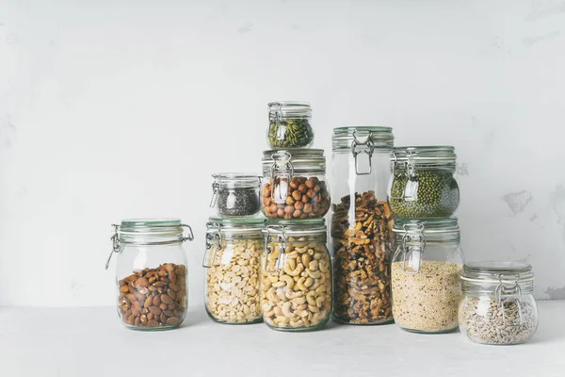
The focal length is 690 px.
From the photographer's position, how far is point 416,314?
1.29 meters

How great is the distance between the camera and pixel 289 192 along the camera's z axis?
1336 millimetres

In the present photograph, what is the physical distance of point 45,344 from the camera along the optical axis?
1.27 m

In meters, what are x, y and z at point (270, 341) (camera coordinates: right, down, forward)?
(-0.02, 0.28, 1.26)

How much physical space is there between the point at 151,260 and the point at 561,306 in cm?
92

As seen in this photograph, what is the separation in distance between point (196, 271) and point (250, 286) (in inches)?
10.5

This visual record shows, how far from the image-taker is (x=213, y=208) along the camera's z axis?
1.61 meters

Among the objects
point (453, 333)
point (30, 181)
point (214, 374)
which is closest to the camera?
point (214, 374)

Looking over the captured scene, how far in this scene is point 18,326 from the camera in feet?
4.65

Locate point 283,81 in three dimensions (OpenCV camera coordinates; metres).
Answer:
(0.00, -0.25, 1.62)

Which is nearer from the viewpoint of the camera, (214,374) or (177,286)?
(214,374)

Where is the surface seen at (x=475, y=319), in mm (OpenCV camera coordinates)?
(337, 229, 1209)

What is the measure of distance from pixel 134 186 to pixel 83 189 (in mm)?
120

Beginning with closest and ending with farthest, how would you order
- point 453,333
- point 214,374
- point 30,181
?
point 214,374 → point 453,333 → point 30,181

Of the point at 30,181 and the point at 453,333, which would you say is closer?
the point at 453,333

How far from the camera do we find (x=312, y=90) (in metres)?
1.62

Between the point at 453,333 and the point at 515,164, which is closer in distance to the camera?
the point at 453,333

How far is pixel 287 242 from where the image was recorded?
1330mm

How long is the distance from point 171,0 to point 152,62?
0.15m

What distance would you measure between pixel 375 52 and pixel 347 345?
2.37ft

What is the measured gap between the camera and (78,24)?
5.30ft

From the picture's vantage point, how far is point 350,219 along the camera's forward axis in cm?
139

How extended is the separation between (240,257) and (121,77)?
1.77ft
